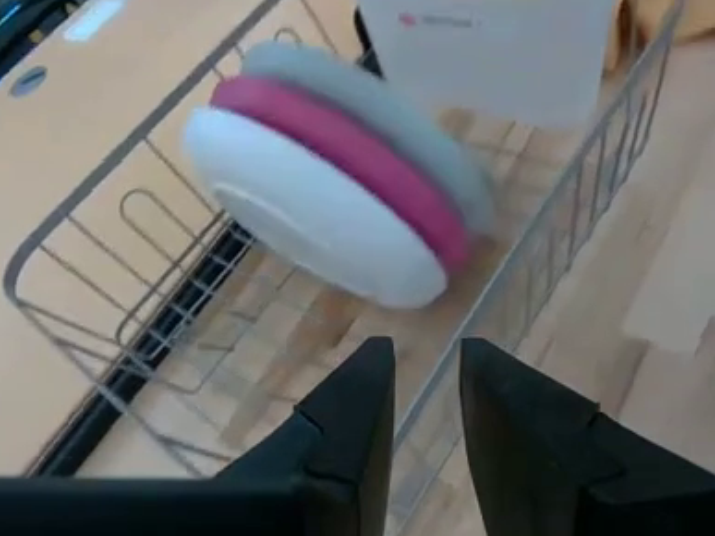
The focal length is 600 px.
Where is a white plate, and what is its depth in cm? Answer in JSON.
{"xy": [320, 220], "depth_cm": 31.5}
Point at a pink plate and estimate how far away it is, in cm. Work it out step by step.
Position in the image: (266, 100)
Edge pixels: (235, 77), (468, 244)
Apparent size = √((468 − 235)² + (244 − 77)²) = 287 px
Actual size ≈ 16.3 cm
Distance from the camera = focal length × actual size ÷ apparent size = 600 × 16.3 ÷ 287 = 34.1 cm
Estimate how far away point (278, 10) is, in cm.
79.9
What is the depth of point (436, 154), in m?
0.331
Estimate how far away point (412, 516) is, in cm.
36.0
